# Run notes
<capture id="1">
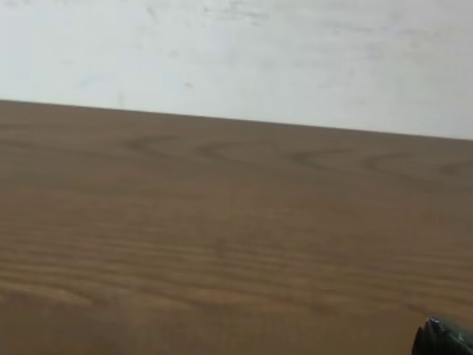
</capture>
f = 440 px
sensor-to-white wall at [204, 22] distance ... 22 inches
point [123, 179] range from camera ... 18 inches
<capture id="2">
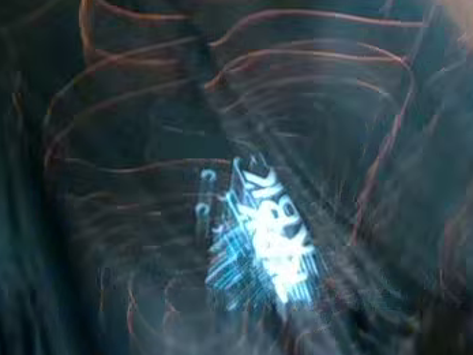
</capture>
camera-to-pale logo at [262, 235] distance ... 9 inches
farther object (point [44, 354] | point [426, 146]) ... point [426, 146]
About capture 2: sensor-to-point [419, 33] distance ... 9 inches
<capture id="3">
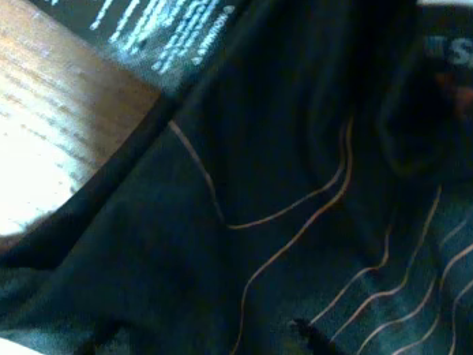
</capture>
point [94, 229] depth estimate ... 4 inches
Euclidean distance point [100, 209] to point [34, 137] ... 1 inch
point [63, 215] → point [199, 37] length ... 2 inches
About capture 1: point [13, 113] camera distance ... 21 inches
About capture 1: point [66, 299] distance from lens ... 12 inches
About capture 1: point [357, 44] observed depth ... 23 inches
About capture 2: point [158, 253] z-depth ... 8 inches
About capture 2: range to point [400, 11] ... 9 inches
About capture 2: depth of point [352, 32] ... 8 inches
